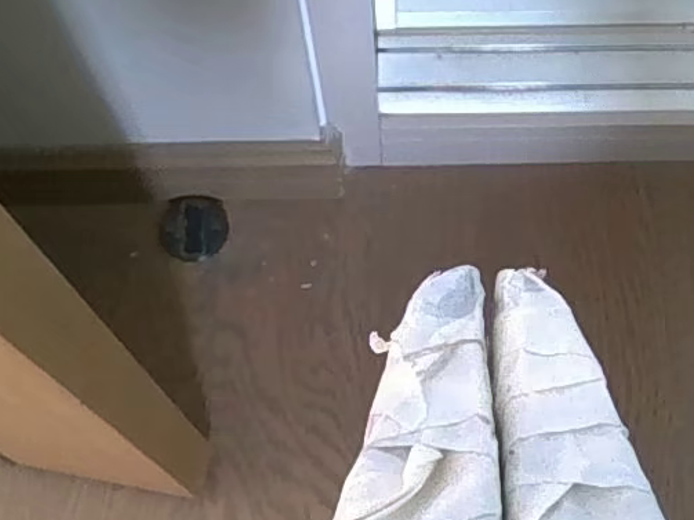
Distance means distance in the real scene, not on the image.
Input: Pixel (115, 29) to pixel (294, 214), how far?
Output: 246 mm
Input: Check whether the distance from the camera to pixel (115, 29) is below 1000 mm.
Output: Yes
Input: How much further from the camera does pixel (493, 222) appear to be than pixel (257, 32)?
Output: 161 mm
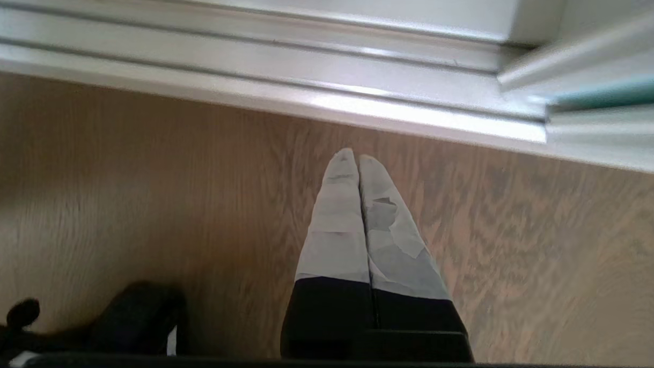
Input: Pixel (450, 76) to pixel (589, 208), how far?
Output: 255 mm
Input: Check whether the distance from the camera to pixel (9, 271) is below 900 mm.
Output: Yes
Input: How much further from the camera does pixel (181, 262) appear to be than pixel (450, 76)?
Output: 141 mm
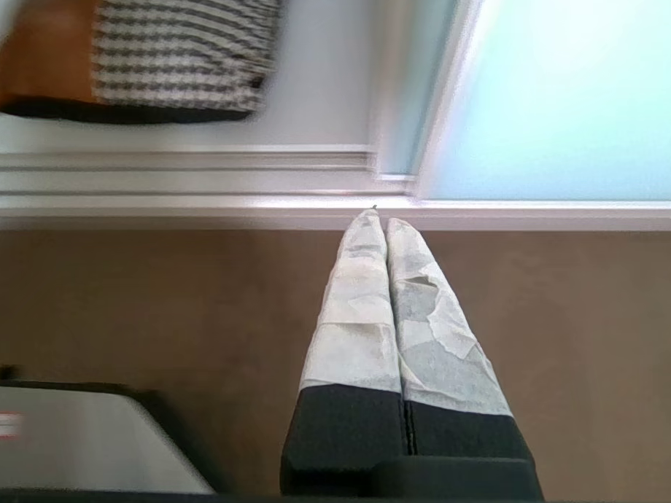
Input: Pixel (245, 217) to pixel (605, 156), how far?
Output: 498 mm
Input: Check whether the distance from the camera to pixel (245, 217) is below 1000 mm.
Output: Yes
